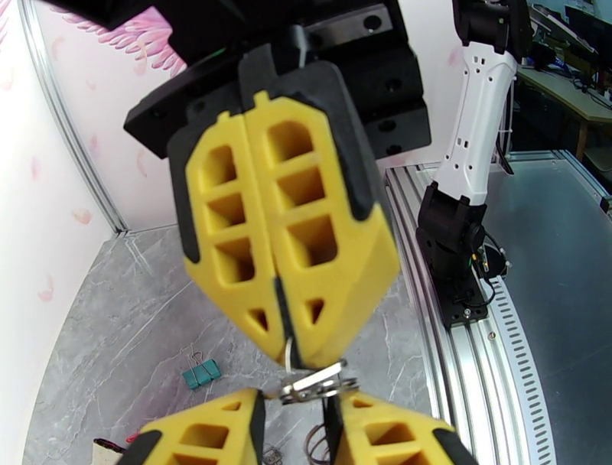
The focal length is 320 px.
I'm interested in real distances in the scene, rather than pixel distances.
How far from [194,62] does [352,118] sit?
0.222ft

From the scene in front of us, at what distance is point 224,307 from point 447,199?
0.358 m

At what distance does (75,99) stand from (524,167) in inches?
44.00

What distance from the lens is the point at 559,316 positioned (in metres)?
0.336

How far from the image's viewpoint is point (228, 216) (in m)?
0.082

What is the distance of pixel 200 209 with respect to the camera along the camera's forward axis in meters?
0.079

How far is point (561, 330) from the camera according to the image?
12.58 inches

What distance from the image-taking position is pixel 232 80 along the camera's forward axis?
0.090 metres

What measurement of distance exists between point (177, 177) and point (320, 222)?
0.044 m

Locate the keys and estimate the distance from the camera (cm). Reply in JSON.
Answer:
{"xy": [314, 385], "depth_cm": 7.0}

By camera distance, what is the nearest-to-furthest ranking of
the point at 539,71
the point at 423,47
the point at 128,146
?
1. the point at 423,47
2. the point at 128,146
3. the point at 539,71

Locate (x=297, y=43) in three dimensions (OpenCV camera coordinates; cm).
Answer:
(0.0, -5.5, 7.8)

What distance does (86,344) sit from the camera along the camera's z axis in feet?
1.621

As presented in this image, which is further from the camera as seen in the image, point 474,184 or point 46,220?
point 46,220

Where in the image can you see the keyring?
(288, 356)

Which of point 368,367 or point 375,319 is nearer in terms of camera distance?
point 368,367

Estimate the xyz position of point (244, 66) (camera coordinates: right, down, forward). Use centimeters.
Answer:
(-1.5, -4.8, 7.9)

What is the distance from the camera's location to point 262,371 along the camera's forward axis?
0.406 meters

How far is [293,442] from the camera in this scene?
12.67 inches
